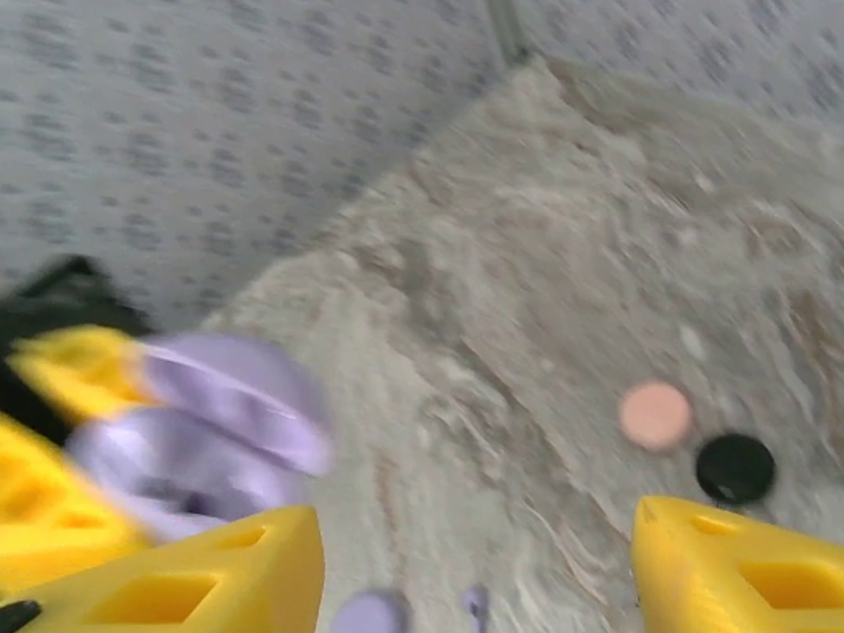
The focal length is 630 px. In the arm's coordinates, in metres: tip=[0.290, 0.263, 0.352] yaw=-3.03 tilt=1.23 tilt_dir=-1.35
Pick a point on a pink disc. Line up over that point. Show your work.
Pink disc: pixel (654, 408)
Spot straight below the gripper: below the picture
Gap right in the picture: about 0.035 m
Gap up in the picture: about 0.207 m
Picture right, in the arm's axes = (cos(yaw), sin(yaw)) = (cos(-3.03), sin(-3.03)) = (-0.994, -0.111)
Picture up, in the arm's axes = (-sin(yaw), cos(yaw)) = (0.111, -0.994)
Move = gap right * picture right + gap up * picture up = 0.035 * (-0.994, -0.111) + 0.207 * (0.111, -0.994) = (-0.012, -0.210) m
New position = tip + move = (0.290, 0.263) + (-0.012, -0.210) = (0.278, 0.053) m
Length of the move = sqrt((-0.012)^2 + (-0.210)^2) = 0.210 m
Lined up before moving (within 0.02 m)? 0.210 >= 0.02, so no
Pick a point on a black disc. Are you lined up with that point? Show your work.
Black disc: pixel (733, 461)
Spot straight below the gripper: below the picture
Gap right in the picture: about 0.074 m
Gap up in the picture: about 0.159 m
Picture right, in the arm's axes = (cos(yaw), sin(yaw)) = (cos(-3.03), sin(-3.03)) = (-0.994, -0.111)
Picture up, in the arm's axes = (-sin(yaw), cos(yaw)) = (0.111, -0.994)
Move = gap right * picture right + gap up * picture up = 0.074 * (-0.994, -0.111) + 0.159 * (0.111, -0.994) = (-0.056, -0.166) m
New position = tip + move = (0.290, 0.263) + (-0.056, -0.166) = (0.234, 0.097) m
Length of the move = sqrt((-0.056)^2 + (-0.166)^2) = 0.175 m
Lined up (within 0.02 m)? 0.175 >= 0.02, so no
